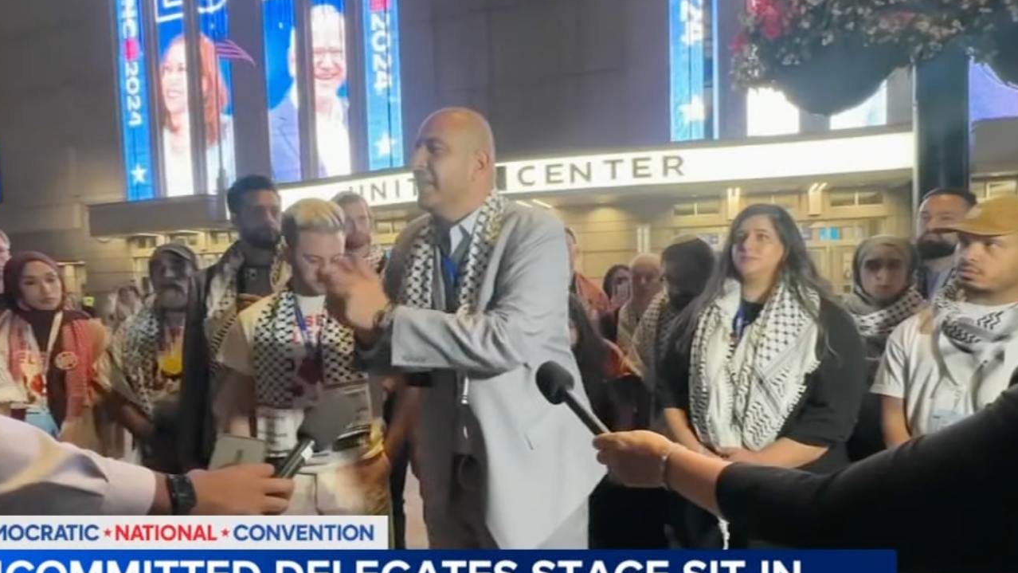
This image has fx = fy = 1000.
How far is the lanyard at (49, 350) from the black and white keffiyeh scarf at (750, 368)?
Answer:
About 251.3 cm apart.
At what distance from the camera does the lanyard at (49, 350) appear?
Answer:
Close to 366.7 cm.
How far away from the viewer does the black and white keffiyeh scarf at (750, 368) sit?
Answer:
Approximately 344.8 cm.
